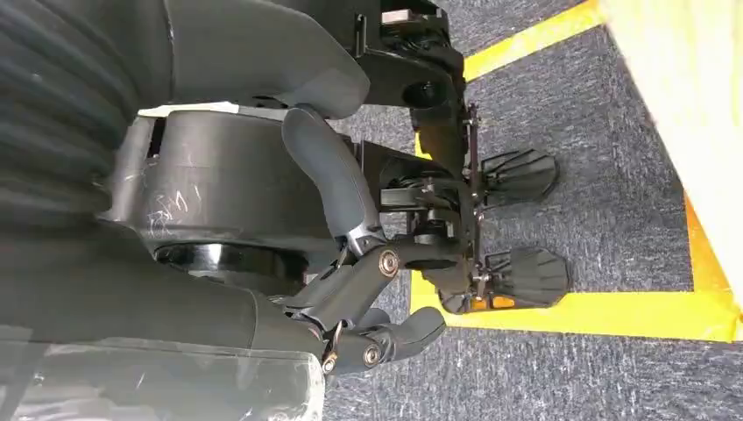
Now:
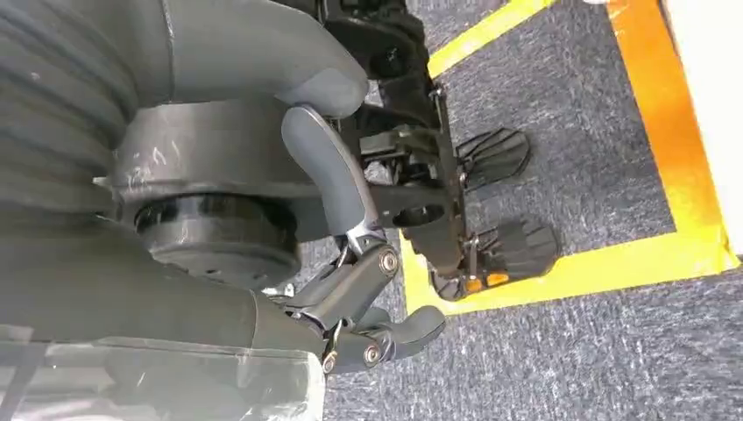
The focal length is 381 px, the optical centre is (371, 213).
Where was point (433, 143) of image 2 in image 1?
[454, 195]
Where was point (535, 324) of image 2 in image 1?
[533, 353]
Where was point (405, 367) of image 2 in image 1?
[400, 368]
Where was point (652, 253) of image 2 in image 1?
[664, 307]
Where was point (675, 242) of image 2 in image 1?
[690, 302]
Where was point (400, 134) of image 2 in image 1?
[423, 190]
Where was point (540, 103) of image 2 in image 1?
[575, 129]
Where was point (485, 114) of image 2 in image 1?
[517, 130]
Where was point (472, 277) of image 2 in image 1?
[478, 297]
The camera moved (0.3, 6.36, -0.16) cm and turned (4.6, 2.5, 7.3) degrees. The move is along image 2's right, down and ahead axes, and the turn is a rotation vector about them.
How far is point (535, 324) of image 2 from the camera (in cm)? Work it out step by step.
Same point in image 1: (533, 353)
Lens distortion: small
Without the rotation = (533, 353) rotated by (-4.6, -2.5, -7.3) degrees = (537, 364)
Disparity in y = 364 − 324 = 40 px
Pixels from centre = 364 − 213 = 151 px
Depth = (focal length × move down − pixels from centre × move ahead) ÷ disparity = (381 × 6.36 − 151 × (-0.16)) ÷ 40 = (2423.16 − (-24.16)) ÷ 40 = 2447.32 ÷ 40 = 61.2 cm
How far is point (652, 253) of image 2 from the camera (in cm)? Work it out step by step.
Same point in image 1: (664, 307)
Lens distortion: small
Without the rotation = (664, 307) rotated by (-4.6, -2.5, -7.3) degrees = (655, 300)
Disparity in y = 300 − 253 = 47 px
Pixels from centre = 300 − 213 = 87 px
Depth = (focal length × move down − pixels from centre × move ahead) ÷ disparity = (381 × 6.36 − 87 × (-0.16)) ÷ 47 = (2423.16 − (-13.92)) ÷ 47 = 2437.08 ÷ 47 = 51.9 cm
